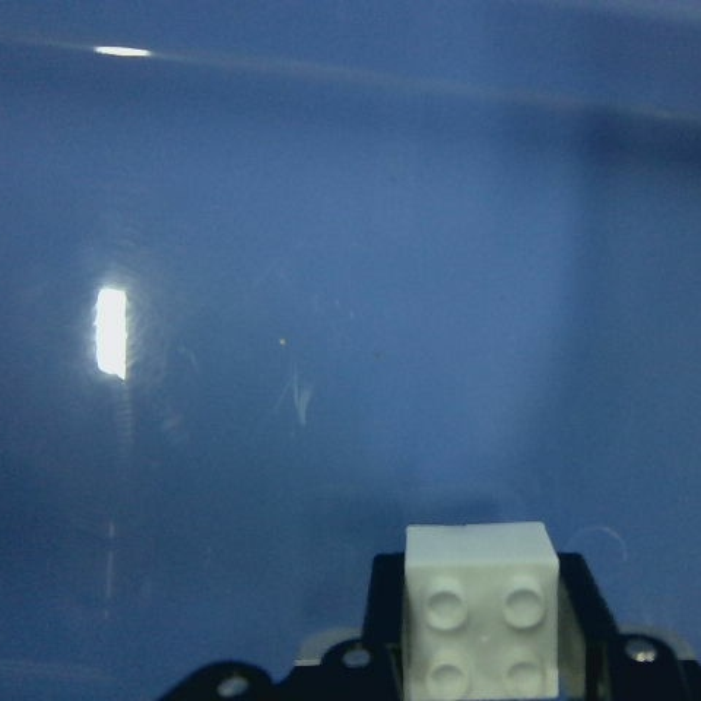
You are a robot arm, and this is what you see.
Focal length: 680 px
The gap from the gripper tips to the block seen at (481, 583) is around 1.9 cm.
